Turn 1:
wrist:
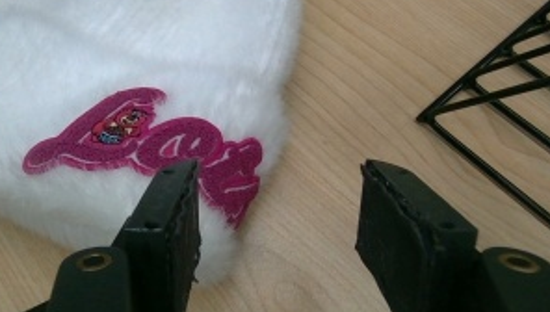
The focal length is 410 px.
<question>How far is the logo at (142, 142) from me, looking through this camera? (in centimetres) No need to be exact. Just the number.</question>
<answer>13</answer>
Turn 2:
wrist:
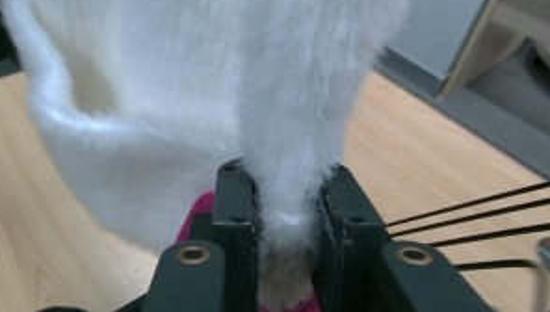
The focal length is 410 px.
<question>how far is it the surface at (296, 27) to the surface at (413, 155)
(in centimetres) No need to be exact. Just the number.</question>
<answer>41</answer>
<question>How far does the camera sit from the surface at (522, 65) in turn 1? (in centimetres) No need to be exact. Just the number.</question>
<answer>21</answer>
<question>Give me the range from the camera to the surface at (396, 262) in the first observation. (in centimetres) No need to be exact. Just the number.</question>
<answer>8</answer>
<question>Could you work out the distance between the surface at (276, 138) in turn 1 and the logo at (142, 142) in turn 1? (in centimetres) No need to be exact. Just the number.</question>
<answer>5</answer>
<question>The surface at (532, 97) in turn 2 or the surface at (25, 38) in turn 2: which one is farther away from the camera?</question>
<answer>surface at (532, 97) in turn 2</answer>
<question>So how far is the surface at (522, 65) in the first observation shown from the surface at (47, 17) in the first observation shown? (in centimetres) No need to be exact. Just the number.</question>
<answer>23</answer>
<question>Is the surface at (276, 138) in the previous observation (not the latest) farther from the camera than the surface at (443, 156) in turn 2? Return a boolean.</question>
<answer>false</answer>
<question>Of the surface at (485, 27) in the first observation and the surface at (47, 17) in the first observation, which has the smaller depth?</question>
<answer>surface at (47, 17) in the first observation</answer>
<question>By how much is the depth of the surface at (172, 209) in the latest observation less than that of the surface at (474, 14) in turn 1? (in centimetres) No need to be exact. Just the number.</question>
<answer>7</answer>
